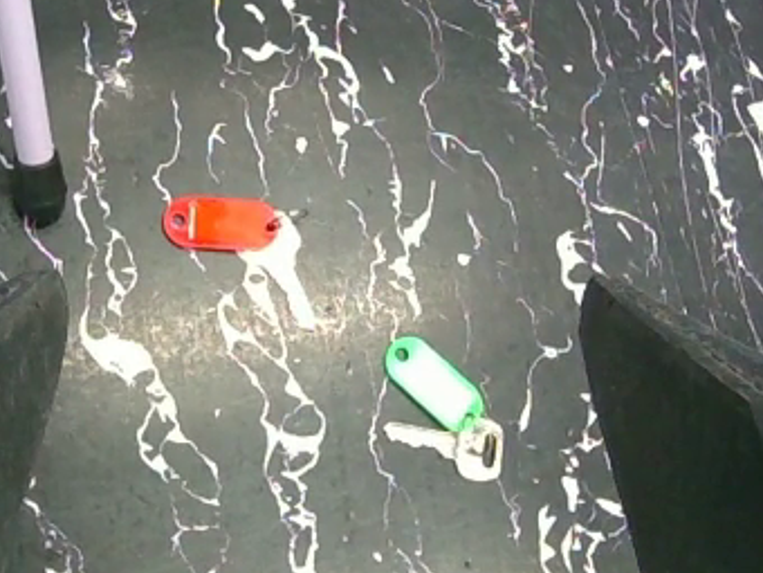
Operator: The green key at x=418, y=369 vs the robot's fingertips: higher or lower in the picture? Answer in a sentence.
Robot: The green key at x=418, y=369 is lower in the picture.
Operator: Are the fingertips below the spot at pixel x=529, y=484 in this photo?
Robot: No.
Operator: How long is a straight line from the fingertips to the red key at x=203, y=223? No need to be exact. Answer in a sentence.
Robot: The red key at x=203, y=223 is located 226 mm from the end effector's fingertips.
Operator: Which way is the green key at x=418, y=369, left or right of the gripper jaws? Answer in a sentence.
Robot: The side of the gripper that the green key at x=418, y=369 is on is the right.
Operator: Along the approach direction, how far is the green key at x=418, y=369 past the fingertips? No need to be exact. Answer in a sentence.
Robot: Looking down the gripper's axis, the fingertips are behind the green key at x=418, y=369 by 100 mm.
